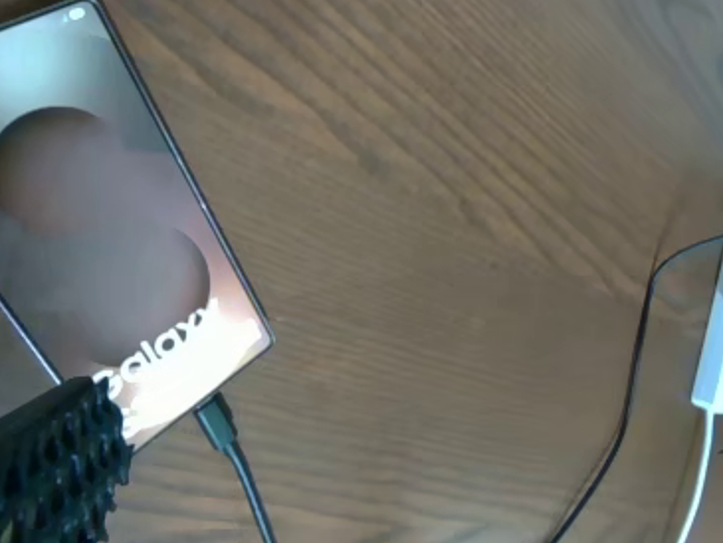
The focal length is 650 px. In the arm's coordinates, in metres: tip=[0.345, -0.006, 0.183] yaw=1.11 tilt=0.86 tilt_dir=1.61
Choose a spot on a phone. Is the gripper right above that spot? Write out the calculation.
Phone: at (14, 119)
Going straight down, the gripper lands at: (50, 253)
Error right in the picture: about -0.009 m
Error up in the picture: about 0.046 m
Picture right, in the arm's axes = (cos(yaw), sin(yaw)) = (cos(1.11), sin(1.11)) = (0.445, 0.896)
Picture up, in the arm's axes = (-sin(yaw), cos(yaw)) = (-0.896, 0.445)
Move = error right * picture right + error up * picture up = -0.009 * (0.445, 0.896) + 0.046 * (-0.896, 0.445) = (-0.045, 0.012) m
Goal = tip + move = (0.345, -0.006) + (-0.045, 0.012) = (0.300, 0.006) m
Distance to move = sqrt((-0.045)^2 + 0.012^2) = 0.047 m
Lined up (within 0.02 m)? 0.047 >= 0.02, so no
